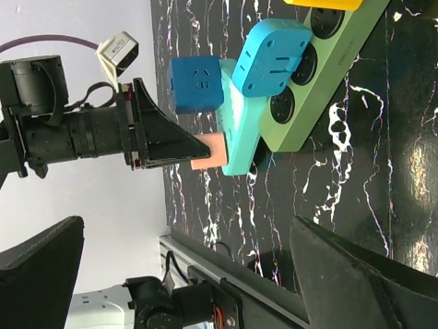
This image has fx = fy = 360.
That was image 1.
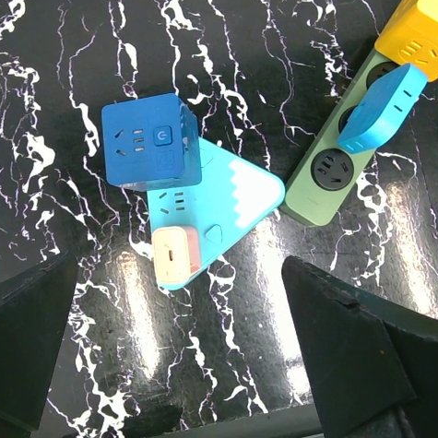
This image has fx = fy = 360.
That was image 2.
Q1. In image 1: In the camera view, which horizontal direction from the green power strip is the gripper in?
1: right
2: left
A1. 2

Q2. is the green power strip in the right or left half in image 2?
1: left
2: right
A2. 2

